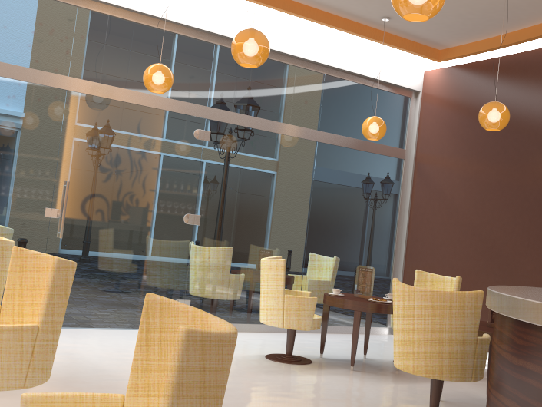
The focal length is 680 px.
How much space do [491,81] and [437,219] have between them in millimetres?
1944

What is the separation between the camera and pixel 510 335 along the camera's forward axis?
127 inches

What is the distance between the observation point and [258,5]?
7972mm

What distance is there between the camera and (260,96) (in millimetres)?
8426

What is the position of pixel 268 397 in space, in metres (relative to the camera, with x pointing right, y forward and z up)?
(-0.02, 5.25, -1.49)

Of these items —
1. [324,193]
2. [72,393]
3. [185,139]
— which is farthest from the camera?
[324,193]

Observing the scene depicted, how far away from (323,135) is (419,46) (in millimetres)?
1794

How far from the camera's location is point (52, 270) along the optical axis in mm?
3458

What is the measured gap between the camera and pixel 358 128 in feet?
30.4

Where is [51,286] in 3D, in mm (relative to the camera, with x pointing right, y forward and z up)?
(-1104, 3454, -416)

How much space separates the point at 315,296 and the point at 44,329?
578 centimetres

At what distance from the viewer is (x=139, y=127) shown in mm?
7607

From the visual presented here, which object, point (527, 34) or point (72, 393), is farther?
point (527, 34)

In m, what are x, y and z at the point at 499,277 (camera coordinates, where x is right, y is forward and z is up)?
(2.77, 8.22, -0.90)

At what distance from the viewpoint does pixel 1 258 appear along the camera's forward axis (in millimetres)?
4865

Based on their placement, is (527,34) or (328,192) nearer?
(527,34)

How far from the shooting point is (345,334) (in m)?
9.18

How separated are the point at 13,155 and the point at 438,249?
17.9 feet

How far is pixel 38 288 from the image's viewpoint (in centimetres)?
394

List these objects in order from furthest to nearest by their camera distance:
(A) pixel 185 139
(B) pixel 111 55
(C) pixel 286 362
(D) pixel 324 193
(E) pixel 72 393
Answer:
(D) pixel 324 193
(A) pixel 185 139
(B) pixel 111 55
(C) pixel 286 362
(E) pixel 72 393

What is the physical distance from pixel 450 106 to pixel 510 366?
655 cm

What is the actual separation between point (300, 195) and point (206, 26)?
2422mm

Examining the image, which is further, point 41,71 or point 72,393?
point 41,71
